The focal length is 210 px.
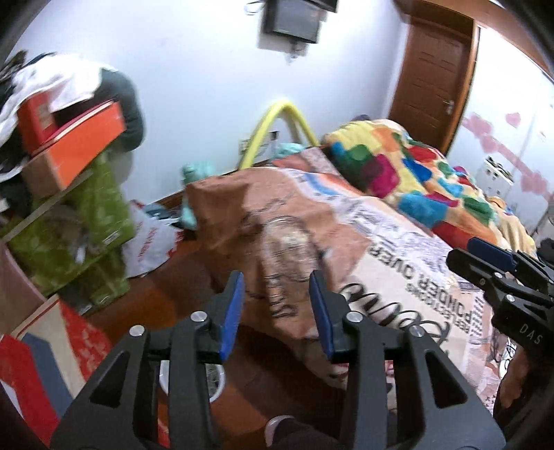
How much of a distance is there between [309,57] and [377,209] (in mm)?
1243

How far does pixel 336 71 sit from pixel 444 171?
1.207 m

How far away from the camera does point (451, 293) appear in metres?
0.352

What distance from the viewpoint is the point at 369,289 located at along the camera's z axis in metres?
0.361

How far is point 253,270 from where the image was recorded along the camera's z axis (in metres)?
0.393

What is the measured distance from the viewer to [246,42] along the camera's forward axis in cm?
80.3

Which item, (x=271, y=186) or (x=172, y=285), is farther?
(x=172, y=285)

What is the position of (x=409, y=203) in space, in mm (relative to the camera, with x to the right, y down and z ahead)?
(446, -68, 619)

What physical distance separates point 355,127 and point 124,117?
36.25 inches

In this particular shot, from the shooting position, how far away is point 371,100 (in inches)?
79.99

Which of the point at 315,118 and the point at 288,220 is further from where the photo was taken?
the point at 315,118

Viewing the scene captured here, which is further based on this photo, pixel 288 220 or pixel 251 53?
pixel 251 53

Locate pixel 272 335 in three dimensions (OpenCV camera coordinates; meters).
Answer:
(-0.011, 0.252, 0.432)

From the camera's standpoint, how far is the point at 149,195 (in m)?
0.990

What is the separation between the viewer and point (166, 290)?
0.779m

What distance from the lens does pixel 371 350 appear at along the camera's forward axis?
0.202 feet
